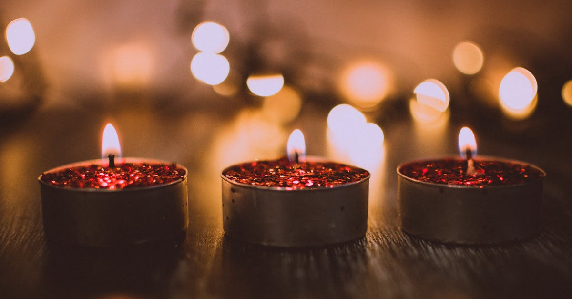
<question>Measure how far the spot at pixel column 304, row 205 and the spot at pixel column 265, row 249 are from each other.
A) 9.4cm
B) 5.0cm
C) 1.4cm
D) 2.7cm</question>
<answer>C</answer>
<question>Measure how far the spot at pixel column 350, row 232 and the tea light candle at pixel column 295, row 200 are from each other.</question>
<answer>1.8cm</answer>
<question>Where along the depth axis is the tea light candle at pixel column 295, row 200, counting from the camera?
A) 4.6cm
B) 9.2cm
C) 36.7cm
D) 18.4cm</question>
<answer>D</answer>
